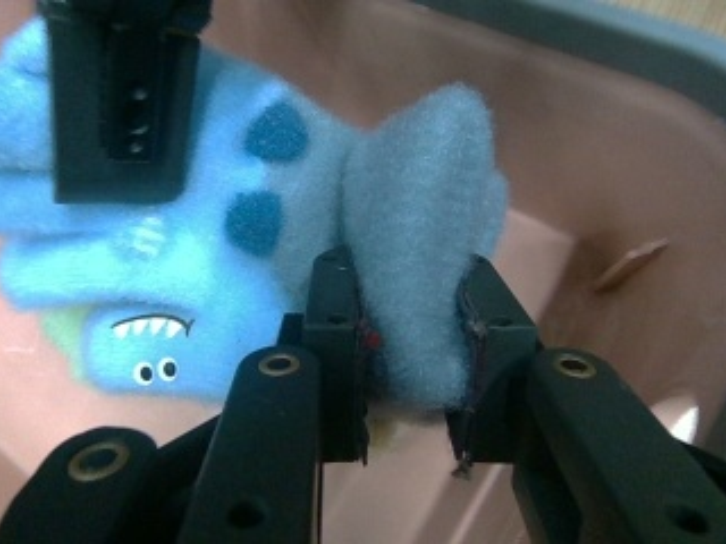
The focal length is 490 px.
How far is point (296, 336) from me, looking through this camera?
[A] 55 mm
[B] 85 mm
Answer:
B
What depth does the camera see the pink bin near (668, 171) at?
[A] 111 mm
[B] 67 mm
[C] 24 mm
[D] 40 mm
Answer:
A
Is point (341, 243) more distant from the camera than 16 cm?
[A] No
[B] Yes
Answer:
A
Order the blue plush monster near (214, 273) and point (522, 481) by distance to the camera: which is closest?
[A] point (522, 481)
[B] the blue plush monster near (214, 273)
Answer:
A
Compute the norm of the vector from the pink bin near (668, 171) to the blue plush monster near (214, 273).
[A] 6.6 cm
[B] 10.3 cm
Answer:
B
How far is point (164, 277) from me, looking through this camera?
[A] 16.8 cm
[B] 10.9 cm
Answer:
B
